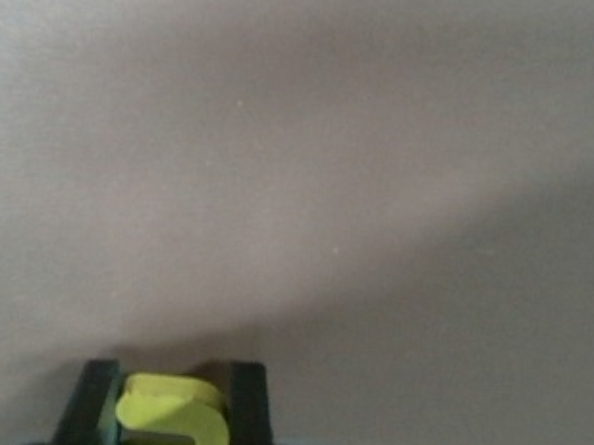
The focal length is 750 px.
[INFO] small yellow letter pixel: x=172, y=438
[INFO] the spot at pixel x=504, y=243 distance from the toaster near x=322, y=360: Toaster not found
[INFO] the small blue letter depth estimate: Small blue letter not found
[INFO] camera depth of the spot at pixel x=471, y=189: 6.3 inches
